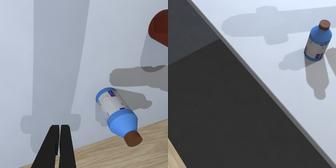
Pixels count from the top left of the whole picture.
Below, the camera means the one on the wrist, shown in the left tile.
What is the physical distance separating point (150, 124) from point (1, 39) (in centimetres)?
87.6

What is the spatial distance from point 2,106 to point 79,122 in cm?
21.6

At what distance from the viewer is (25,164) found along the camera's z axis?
441 mm

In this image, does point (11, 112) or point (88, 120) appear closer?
point (11, 112)

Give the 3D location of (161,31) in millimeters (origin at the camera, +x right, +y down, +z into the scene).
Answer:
(139, -95, 239)

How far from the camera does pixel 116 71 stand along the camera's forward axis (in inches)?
12.44

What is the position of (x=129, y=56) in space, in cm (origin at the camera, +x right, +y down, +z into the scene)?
(10.6, -6.3, 30.2)

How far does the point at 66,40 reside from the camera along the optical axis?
0.247 meters

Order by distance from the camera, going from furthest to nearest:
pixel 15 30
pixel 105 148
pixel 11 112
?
pixel 105 148 > pixel 11 112 > pixel 15 30

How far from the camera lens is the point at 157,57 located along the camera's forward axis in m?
0.323

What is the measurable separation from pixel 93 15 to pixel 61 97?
0.651 ft

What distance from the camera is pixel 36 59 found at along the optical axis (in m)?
0.251

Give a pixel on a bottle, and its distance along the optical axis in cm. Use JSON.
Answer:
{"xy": [118, 116], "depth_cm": 25.9}

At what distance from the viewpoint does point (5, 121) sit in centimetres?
31.7

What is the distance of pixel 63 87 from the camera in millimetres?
304

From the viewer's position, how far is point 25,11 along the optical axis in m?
0.204

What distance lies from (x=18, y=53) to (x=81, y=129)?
0.297 m

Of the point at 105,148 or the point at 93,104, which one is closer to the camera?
the point at 93,104
